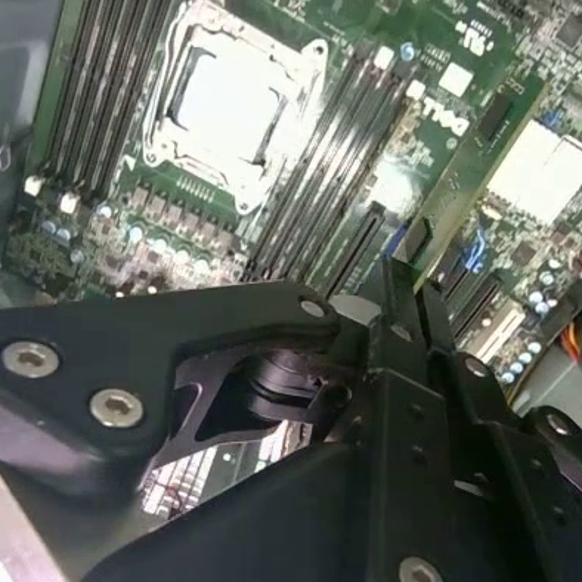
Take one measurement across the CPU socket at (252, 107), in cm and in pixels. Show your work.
Physical size ≈ 7.9 cm
Endpoints: (165, 62), (306, 136)
Apparent size = √((306 - 165)² + (136 - 62)²) = 159 px
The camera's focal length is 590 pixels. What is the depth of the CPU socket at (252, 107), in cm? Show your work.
Depth = focal length × physical size / apparent size = 590 × 7.9 / 159 = 29.3 cm
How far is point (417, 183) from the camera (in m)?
0.323
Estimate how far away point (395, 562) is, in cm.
6.4
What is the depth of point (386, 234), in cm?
34.0
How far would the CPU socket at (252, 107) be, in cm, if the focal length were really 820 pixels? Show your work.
Depth = focal length × physical size / apparent size = 820 × 7.9 / 159 = 40.7 cm
